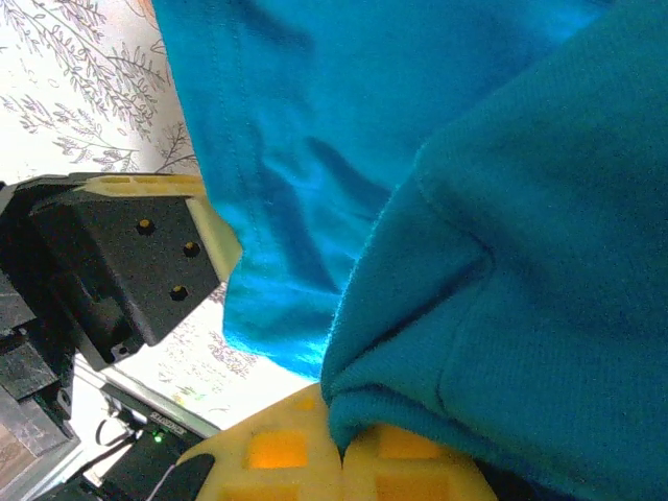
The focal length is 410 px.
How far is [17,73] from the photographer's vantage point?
0.216m

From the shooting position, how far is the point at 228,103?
0.138m

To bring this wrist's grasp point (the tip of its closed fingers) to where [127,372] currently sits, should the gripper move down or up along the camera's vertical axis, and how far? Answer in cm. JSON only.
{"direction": "down", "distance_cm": 8.1}

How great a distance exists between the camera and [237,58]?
13.0 cm

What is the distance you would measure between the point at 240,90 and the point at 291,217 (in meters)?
0.048

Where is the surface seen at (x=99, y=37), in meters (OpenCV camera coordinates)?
(-0.102, -0.091, 0.172)

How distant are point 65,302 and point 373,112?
12.0cm

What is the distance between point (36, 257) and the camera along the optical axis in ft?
0.418

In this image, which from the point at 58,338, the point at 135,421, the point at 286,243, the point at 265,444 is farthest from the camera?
the point at 135,421

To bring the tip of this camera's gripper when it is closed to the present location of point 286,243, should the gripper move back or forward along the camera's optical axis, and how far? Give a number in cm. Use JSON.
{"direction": "forward", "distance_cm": 6.7}

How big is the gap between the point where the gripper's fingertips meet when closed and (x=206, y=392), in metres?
0.260

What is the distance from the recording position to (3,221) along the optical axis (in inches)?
4.49

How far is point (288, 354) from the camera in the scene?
204mm

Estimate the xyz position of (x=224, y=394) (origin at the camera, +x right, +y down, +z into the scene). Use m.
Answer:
(-0.083, 0.107, 0.302)

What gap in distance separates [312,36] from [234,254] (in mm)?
83

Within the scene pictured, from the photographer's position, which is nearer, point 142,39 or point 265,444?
point 265,444

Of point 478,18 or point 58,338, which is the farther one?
point 58,338

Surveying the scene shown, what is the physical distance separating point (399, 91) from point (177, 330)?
235mm

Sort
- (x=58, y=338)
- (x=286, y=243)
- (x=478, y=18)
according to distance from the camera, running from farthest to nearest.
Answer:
1. (x=286, y=243)
2. (x=58, y=338)
3. (x=478, y=18)

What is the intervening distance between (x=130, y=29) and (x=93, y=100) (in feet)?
0.172

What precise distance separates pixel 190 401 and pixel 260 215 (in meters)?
0.255

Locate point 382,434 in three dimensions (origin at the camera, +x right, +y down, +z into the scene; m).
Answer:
(0.008, 0.032, 0.070)

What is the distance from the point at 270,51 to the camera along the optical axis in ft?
0.416

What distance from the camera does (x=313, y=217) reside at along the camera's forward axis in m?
0.153

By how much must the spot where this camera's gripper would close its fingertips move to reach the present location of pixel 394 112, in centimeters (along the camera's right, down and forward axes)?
(1.6, -7.6, 2.7)

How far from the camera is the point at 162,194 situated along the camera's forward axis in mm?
139
